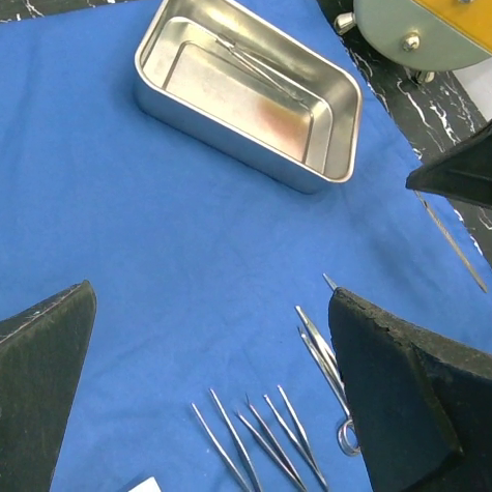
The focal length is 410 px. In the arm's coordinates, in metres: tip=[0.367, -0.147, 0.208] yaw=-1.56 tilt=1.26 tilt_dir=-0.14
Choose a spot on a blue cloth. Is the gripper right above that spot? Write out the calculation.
Blue cloth: pixel (36, 185)
Going straight down, the gripper lands at: (108, 348)
Offset right in the picture ≈ -0.069 m
Offset up in the picture ≈ 0.124 m
Picture right, in the arm's axes = (cos(yaw), sin(yaw)) = (cos(-1.56), sin(-1.56)) = (0.011, -1.000)
Picture up, in the arm's axes = (-sin(yaw), cos(yaw)) = (1.000, 0.011)
Move = offset right × picture right + offset up × picture up = -0.069 × (0.011, -1.000) + 0.124 × (1.000, 0.011) = (0.123, 0.070) m
Target = tip + move = (0.367, -0.147) + (0.123, 0.070) = (0.490, -0.077) m
Distance to move = √(0.123² + 0.070²) = 0.142 m
Lined up (within 0.02 m)? 0.142 ≥ 0.02, so no
